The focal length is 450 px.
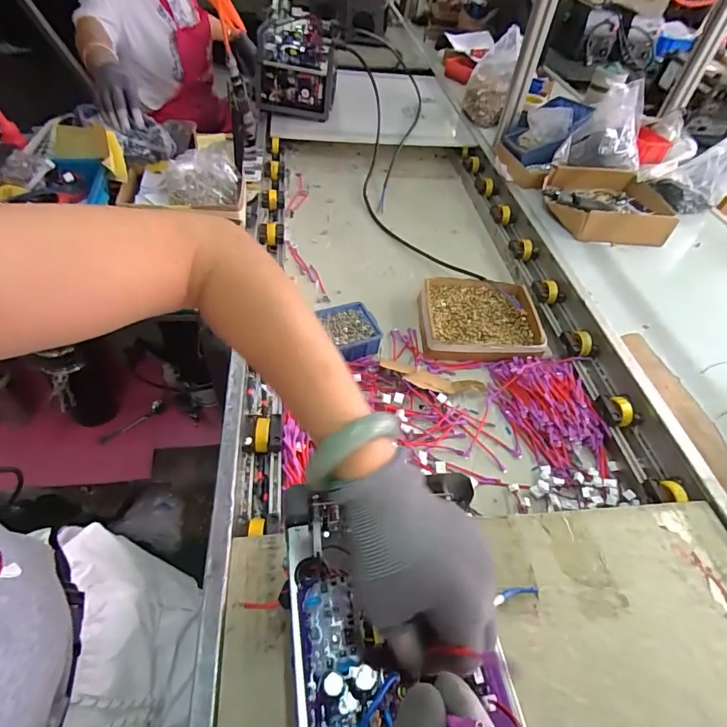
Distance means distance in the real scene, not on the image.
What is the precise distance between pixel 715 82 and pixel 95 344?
1832mm

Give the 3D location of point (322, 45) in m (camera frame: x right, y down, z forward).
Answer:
(-0.118, -0.919, 1.302)

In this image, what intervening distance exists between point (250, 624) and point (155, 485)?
0.940 metres

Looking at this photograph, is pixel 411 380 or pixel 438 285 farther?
pixel 438 285

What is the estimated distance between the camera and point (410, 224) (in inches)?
45.91

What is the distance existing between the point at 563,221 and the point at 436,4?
182.7cm

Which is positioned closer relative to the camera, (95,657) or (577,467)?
(95,657)

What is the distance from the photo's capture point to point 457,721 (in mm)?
209

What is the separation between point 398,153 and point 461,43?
86.6 cm

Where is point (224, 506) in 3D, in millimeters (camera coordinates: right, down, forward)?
(-160, 165, 520)

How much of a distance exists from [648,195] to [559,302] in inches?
18.36

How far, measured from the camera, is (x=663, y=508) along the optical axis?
1.856 ft

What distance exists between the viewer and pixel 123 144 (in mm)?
895

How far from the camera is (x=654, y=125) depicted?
1182 millimetres

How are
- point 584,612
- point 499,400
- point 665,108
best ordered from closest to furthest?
point 584,612 < point 499,400 < point 665,108

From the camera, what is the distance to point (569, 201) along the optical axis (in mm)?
1018

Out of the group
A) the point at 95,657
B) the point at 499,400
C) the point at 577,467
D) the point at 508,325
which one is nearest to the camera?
the point at 95,657

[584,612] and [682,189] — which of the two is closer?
[584,612]

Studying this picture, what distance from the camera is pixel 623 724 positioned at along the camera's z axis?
421 millimetres

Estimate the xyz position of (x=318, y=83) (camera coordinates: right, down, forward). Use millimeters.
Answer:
(-131, -820, 1321)

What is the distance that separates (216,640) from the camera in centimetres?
43.1

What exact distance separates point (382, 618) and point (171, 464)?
1.141m

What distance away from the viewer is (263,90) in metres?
1.355
